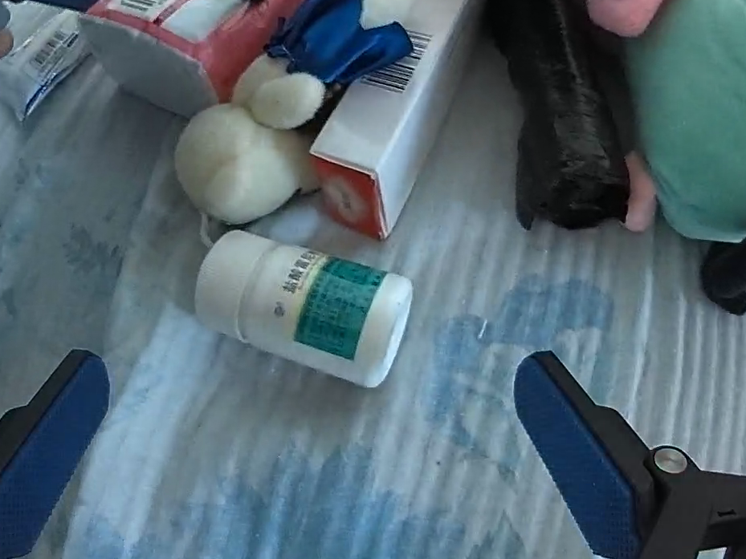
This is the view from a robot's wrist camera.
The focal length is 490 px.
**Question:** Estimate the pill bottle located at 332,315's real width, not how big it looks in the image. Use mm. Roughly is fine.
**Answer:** Around 32 millimeters

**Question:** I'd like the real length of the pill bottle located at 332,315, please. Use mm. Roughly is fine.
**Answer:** Around 63 millimeters

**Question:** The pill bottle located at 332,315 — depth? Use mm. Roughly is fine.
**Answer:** Around 131 millimeters

